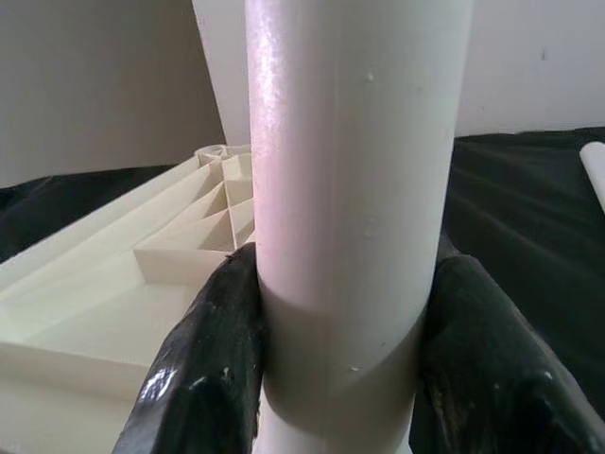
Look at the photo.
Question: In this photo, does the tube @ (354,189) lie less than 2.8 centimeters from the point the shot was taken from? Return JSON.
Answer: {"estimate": false}

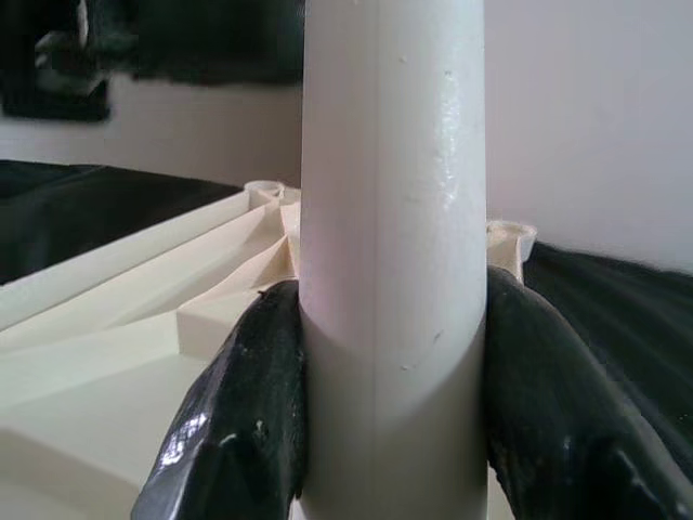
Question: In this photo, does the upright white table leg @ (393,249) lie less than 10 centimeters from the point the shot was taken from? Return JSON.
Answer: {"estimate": true}

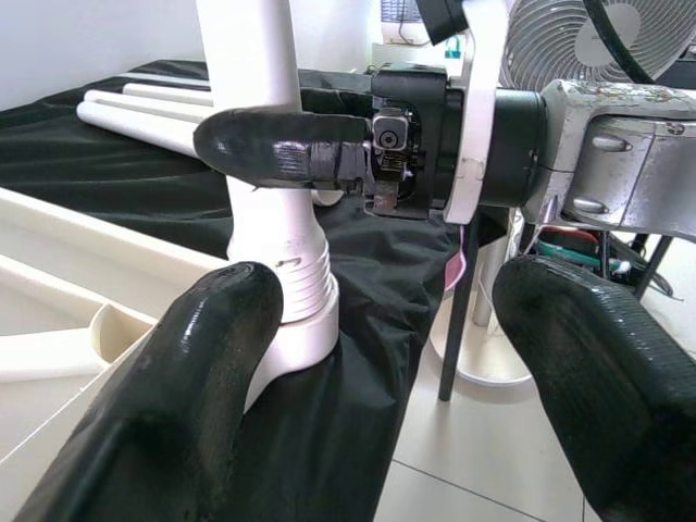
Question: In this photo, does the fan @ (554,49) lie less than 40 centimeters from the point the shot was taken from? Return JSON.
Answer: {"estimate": false}

